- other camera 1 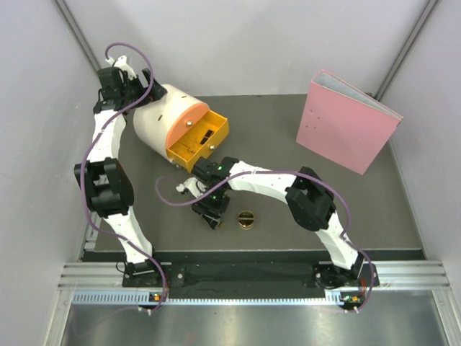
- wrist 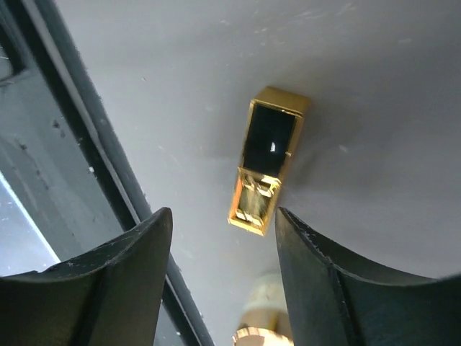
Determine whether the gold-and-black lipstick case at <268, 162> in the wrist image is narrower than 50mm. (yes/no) yes
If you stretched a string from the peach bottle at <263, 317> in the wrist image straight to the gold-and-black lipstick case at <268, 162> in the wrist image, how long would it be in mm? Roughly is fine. ~101mm
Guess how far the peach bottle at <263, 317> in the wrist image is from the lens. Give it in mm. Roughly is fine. ~173mm
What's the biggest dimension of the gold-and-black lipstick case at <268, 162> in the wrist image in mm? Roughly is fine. ~78mm
